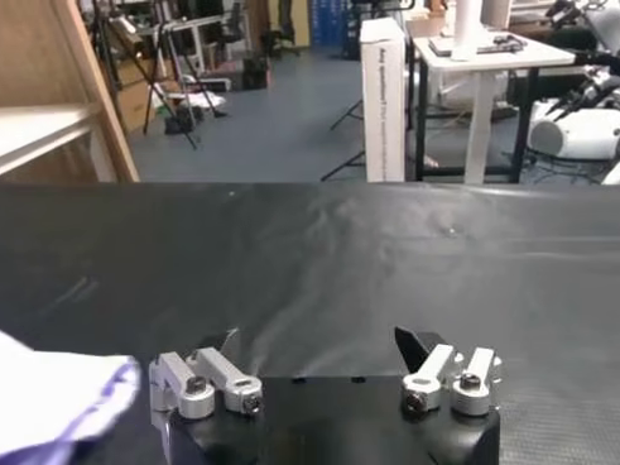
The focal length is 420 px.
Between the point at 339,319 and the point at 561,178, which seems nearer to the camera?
the point at 339,319

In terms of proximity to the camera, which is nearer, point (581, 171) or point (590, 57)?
point (590, 57)

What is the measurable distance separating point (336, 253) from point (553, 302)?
19.3 cm

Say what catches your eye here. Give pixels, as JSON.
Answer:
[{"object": "T-shirt", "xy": [8, 393]}]

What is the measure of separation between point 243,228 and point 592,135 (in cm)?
248.1

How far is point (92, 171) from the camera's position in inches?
54.26

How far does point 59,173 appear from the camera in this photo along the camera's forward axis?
4.698 feet

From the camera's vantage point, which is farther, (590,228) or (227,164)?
(227,164)

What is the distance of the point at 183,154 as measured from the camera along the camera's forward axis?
10.588 feet

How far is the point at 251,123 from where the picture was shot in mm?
3766

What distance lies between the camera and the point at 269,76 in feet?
18.01

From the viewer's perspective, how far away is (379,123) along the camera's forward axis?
1.20m

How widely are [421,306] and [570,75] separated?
3.27 metres

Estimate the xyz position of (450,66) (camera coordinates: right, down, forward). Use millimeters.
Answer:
(376, -446, 1130)

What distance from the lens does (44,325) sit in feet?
1.20

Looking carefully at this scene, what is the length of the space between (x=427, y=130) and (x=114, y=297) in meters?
3.06

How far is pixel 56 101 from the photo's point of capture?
1.49 metres

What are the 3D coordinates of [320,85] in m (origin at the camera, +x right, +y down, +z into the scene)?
(0.113, -1.689, 4.805)
